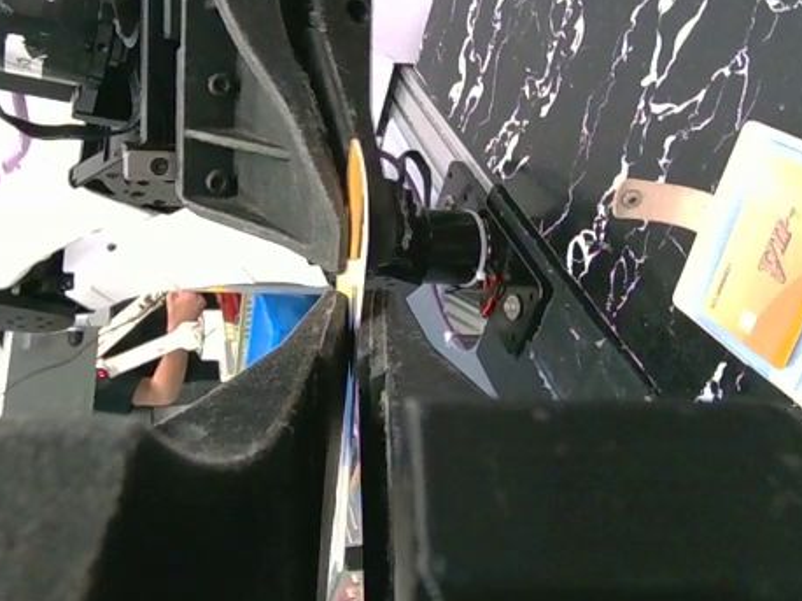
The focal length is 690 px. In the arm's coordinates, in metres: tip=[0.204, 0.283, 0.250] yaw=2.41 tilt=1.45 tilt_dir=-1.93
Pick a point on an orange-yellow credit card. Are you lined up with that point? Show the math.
Orange-yellow credit card: pixel (799, 212)
Where the gripper would land, going straight down: right of the picture
Gap right in the picture ≈ -0.064 m
Gap up in the picture ≈ 0.062 m
Picture right, in the arm's axes = (cos(yaw), sin(yaw)) = (cos(2.41), sin(2.41)) = (-0.744, 0.668)
Picture up, in the arm's axes = (-sin(yaw), cos(yaw)) = (-0.668, -0.744)
Move = gap right × picture right + gap up × picture up = -0.064 × (-0.744, 0.668) + 0.062 × (-0.668, -0.744) = (0.006, -0.089) m
Goal = tip + move = (0.204, 0.283) + (0.006, -0.089) = (0.210, 0.194) m
Length of the move = √(0.006² + (-0.089)²) = 0.089 m
Lined up (within 0.02 m)? 0.089 ≥ 0.02, so no
